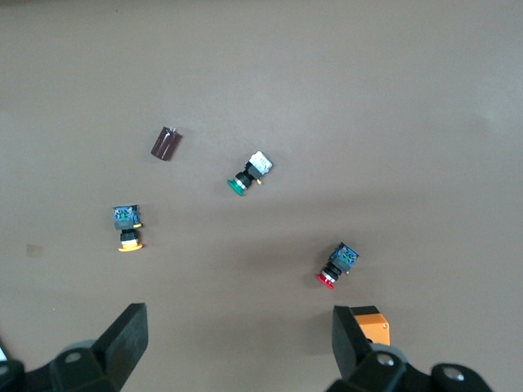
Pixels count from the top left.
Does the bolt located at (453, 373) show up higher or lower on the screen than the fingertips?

lower

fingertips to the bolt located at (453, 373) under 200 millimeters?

yes

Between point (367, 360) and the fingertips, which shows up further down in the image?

point (367, 360)

